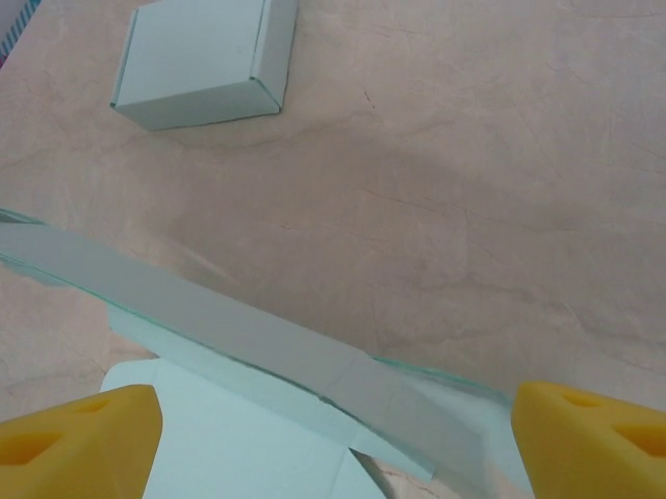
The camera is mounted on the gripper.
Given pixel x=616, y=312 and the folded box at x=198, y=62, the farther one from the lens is the folded box at x=198, y=62.
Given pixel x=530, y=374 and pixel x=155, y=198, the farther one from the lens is pixel x=155, y=198.
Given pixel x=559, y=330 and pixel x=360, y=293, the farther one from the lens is pixel x=360, y=293.
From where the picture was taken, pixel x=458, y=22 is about 29.1 centimeters away.
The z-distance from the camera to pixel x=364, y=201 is 28.6 centimeters.
